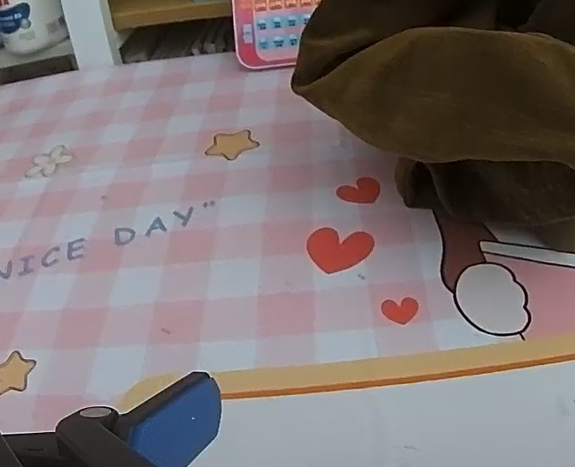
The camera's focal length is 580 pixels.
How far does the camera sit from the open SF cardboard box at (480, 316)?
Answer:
No open SF cardboard box in view, so I can't say.
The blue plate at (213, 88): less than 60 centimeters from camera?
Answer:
This image doesn't seem to have a blue plate in it.
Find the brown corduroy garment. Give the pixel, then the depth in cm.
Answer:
(500, 81), 21.4 centimeters
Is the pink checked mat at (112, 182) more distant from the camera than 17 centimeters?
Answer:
yes
